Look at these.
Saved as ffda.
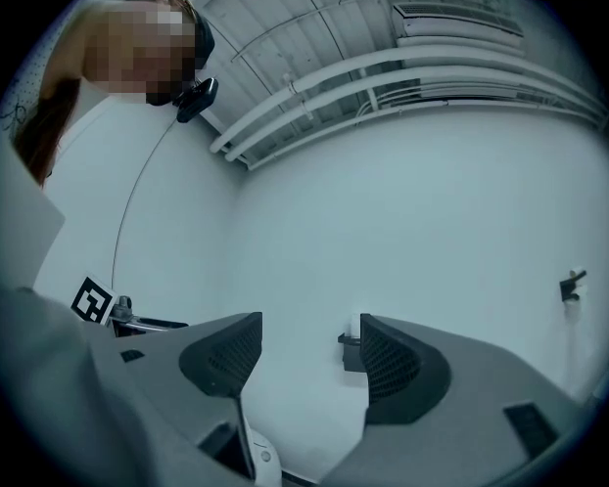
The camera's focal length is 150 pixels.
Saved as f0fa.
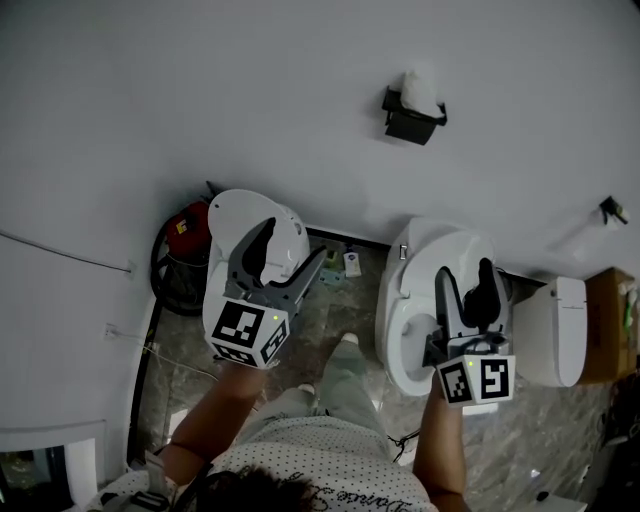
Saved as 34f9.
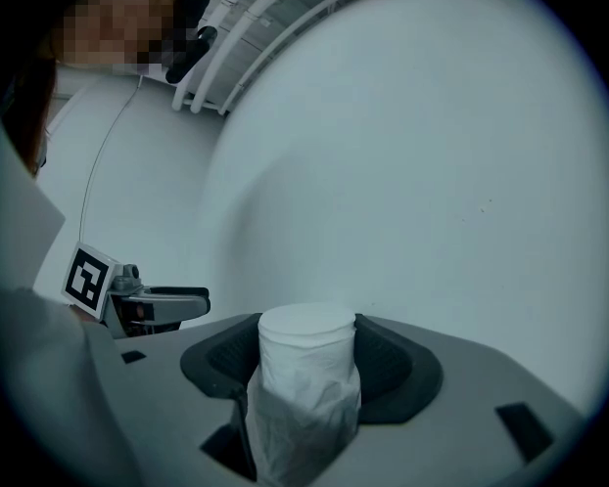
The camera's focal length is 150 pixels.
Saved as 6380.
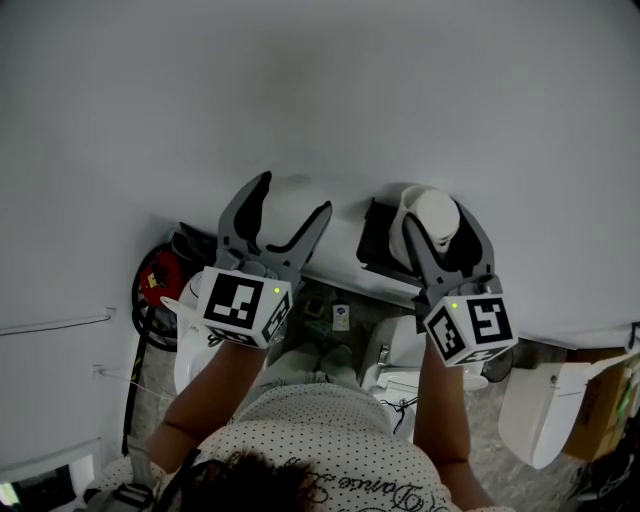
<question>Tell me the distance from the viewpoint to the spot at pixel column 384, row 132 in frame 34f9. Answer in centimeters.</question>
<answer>about 9.8 centimetres</answer>
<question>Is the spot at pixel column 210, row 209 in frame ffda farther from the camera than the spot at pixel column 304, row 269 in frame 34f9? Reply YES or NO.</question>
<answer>YES</answer>
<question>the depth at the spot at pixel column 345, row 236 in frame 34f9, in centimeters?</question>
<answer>about 11.7 centimetres</answer>
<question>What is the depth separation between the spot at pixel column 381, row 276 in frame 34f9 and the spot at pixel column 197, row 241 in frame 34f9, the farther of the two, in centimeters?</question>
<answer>about 57.3 centimetres</answer>
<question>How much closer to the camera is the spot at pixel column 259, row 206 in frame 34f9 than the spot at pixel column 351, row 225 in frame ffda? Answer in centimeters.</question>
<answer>48.7 centimetres</answer>
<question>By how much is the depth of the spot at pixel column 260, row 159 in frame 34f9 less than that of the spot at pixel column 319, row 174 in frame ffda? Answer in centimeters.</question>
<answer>69.2 centimetres</answer>
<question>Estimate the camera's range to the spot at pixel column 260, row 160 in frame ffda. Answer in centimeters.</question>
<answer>about 126.2 centimetres</answer>
